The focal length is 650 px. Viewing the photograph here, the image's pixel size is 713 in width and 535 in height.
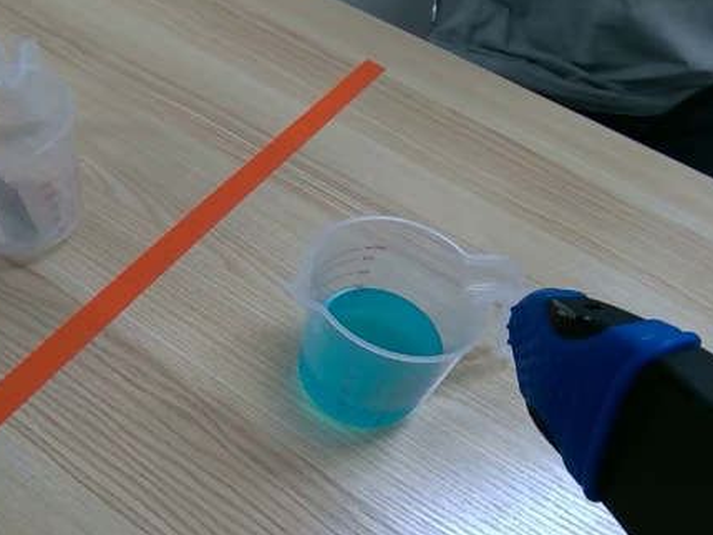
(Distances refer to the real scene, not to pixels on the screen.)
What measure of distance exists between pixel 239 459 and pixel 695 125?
2.418ft

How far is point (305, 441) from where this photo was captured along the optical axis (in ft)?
1.16

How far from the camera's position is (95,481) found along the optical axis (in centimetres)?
31.9

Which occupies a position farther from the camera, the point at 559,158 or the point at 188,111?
the point at 559,158

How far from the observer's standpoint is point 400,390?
0.33 metres

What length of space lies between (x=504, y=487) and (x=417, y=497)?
0.167ft

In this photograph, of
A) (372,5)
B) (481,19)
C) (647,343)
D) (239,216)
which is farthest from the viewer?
(372,5)

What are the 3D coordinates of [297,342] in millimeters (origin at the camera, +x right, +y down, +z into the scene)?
(-36, 45, 391)

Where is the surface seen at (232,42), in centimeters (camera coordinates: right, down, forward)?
(-10.7, -19.4, 55.9)

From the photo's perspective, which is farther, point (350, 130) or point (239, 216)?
point (350, 130)

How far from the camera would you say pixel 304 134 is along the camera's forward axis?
0.50 meters

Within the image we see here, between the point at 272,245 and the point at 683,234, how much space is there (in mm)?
311

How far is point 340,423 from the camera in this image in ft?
1.19

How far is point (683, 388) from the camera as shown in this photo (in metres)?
0.08

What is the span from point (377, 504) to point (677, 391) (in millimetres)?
283

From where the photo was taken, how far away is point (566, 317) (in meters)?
0.10

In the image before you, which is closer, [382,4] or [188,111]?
[188,111]

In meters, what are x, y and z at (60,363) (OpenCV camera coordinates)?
(-0.168, 0.054, 0.354)

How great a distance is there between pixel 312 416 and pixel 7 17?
0.43 metres

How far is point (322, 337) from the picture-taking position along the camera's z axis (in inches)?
12.55

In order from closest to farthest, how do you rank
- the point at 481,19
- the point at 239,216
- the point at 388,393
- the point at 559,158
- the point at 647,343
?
the point at 647,343, the point at 388,393, the point at 239,216, the point at 559,158, the point at 481,19

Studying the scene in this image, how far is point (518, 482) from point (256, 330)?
174 mm

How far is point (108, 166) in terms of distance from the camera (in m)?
0.45
